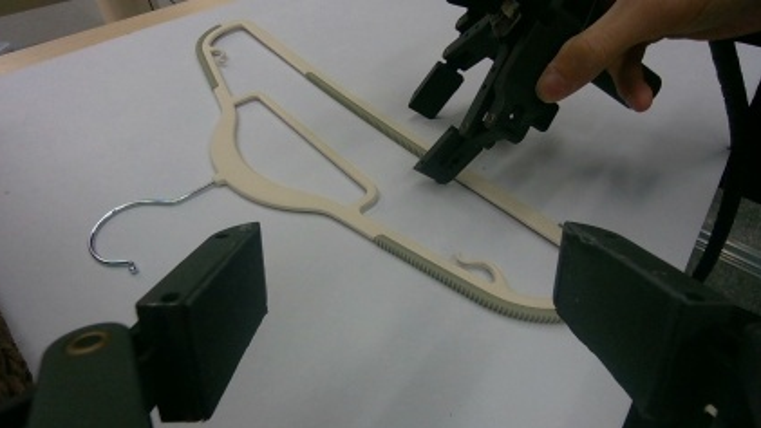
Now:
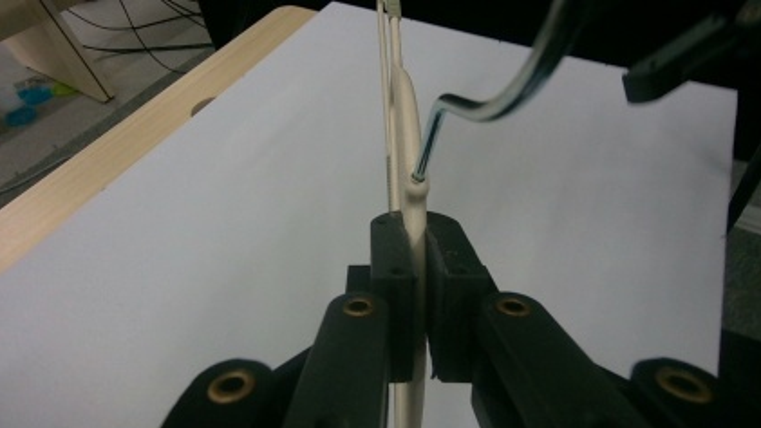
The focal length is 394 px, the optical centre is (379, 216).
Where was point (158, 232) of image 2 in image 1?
[165, 62]
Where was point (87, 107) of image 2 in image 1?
hidden
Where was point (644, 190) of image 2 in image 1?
[652, 107]
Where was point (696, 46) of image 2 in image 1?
moved
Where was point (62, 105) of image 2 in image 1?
hidden
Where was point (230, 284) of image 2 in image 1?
[216, 103]
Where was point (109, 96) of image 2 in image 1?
hidden
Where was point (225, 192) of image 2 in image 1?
[236, 47]
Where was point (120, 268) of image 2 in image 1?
[121, 78]
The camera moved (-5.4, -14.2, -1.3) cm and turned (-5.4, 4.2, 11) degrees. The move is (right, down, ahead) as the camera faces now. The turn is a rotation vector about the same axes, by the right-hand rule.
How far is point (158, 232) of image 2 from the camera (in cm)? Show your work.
Match in image 1: (165, 62)
Lens distortion: small
With the camera's turn undone = (165, 62) rotated by (5.4, -4.2, -11) degrees = (85, 60)
Shift in y = 60 - 232 = -172 px
Pixels from centre = 60 - 216 = -156 px
Depth = (focal length · move down - pixels from centre · move ahead) / shift = (394 · (-14.2) - (-156) · (-1.3)) / (-172) = (-5594.8 - 202.8) / (-172) = -5797.6 / (-172) = 33.7 cm
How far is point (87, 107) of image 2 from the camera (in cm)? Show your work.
Match in image 1: hidden, so can't triangulate
Depth ≈ 153.1 cm
